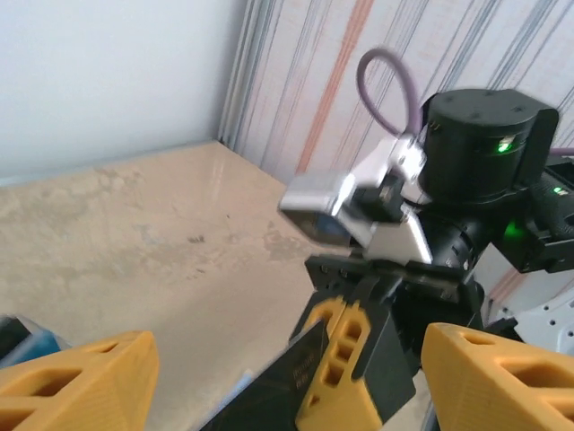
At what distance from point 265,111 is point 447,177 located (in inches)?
29.79

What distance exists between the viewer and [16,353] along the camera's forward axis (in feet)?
1.033

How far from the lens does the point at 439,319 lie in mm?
187

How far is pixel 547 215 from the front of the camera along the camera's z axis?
0.230 meters

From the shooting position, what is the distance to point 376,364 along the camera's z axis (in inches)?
6.44

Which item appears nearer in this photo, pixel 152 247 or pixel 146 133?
pixel 152 247

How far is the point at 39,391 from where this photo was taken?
2.82 inches

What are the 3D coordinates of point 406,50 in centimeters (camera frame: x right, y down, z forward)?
(24.4, -32.1, 68.5)

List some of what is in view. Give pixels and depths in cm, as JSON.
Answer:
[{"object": "card", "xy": [286, 377], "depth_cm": 16.1}]

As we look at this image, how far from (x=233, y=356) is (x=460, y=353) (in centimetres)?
41.9

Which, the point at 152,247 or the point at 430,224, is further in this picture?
the point at 152,247

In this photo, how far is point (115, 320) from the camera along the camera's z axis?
0.440 m

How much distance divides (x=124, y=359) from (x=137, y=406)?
1.5 cm

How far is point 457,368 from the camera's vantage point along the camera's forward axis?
0.244ft

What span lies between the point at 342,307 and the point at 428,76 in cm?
63.3

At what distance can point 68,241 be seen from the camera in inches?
20.37

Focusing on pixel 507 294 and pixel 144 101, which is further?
pixel 144 101

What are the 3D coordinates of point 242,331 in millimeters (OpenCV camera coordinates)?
(-56, 164, 483)
